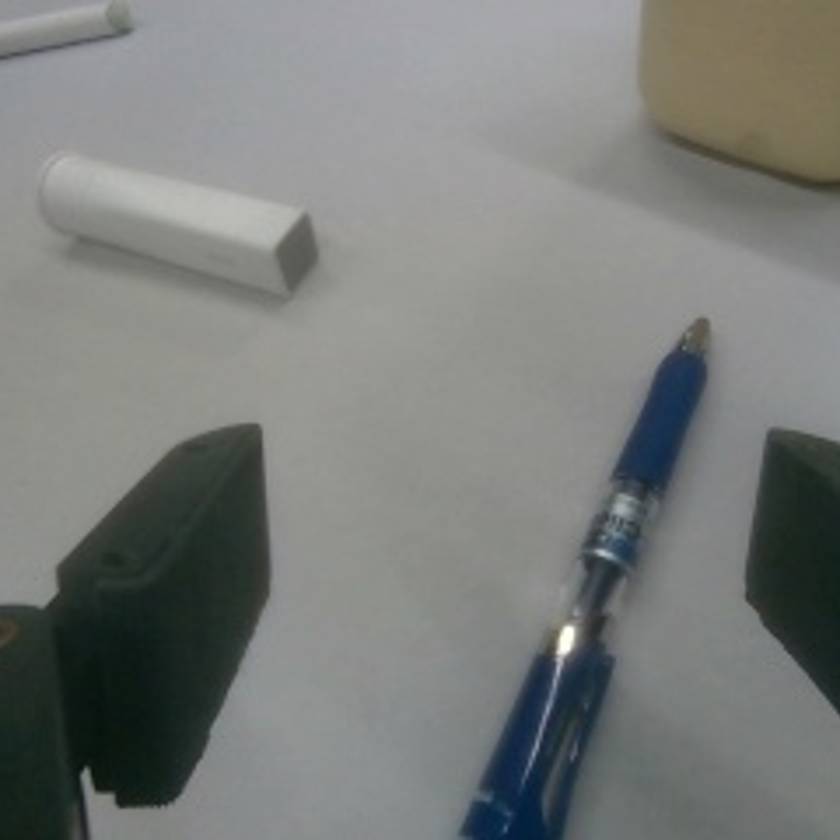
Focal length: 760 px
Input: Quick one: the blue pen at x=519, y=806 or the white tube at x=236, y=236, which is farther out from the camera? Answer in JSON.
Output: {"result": "white tube"}
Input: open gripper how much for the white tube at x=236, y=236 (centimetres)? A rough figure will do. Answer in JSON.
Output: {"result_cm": 2}
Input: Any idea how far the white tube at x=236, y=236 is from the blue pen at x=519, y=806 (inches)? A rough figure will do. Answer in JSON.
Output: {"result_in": 6}
